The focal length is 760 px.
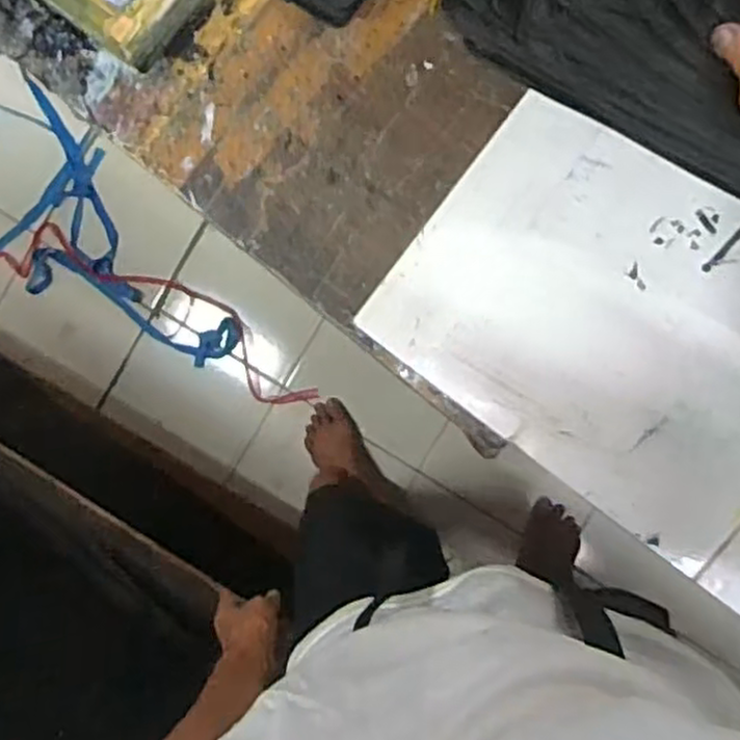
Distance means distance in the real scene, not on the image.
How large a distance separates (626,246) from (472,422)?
18.3cm

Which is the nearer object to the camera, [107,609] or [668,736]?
[668,736]

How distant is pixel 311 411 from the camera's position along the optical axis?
4.539 feet

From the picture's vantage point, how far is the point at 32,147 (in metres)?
1.416

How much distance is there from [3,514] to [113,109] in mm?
606

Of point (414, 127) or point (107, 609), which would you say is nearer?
point (414, 127)

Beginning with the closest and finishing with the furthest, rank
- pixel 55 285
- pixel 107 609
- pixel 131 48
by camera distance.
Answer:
1. pixel 131 48
2. pixel 107 609
3. pixel 55 285

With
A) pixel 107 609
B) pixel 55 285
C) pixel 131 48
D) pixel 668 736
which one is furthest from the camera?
pixel 55 285

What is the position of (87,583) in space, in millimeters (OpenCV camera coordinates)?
(-360, 271, 966)

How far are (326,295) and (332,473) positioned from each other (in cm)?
35.9

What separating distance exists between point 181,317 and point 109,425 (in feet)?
0.827

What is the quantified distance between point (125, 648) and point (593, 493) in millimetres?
626

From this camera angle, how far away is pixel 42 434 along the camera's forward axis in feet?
4.721

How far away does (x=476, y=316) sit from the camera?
2.027 feet

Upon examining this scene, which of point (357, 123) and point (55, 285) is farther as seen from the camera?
point (55, 285)

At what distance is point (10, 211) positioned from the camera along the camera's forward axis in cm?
144.5

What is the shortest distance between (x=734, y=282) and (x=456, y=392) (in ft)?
0.744

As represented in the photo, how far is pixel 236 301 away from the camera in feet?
4.603

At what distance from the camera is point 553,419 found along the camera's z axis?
1.971ft

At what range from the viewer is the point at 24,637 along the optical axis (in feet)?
3.157

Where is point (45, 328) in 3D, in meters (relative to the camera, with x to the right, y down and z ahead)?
(-0.639, -0.081, 1.447)

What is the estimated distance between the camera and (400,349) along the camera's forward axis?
62.2cm

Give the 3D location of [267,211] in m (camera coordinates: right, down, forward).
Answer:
(-0.087, -0.135, 0.630)
